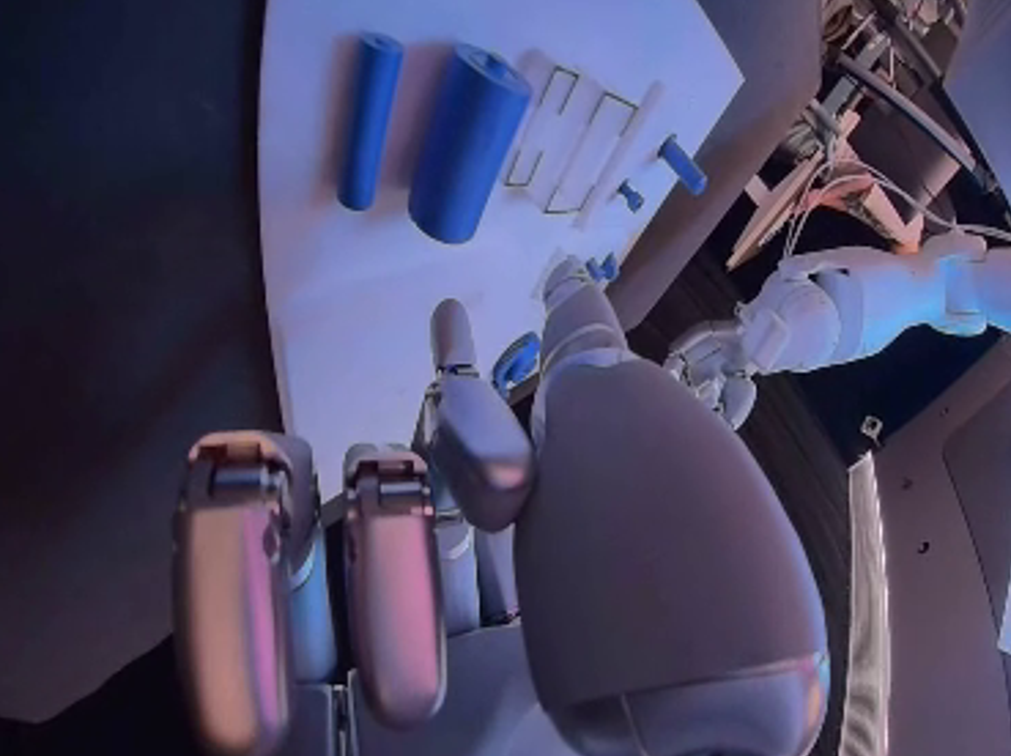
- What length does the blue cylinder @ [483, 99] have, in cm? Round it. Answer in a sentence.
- The longest measurement of the blue cylinder @ [483, 99] is around 6 centimeters.
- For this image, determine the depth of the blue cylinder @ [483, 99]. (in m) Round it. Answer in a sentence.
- The camera is separated from the blue cylinder @ [483, 99] by 0.11 meters.
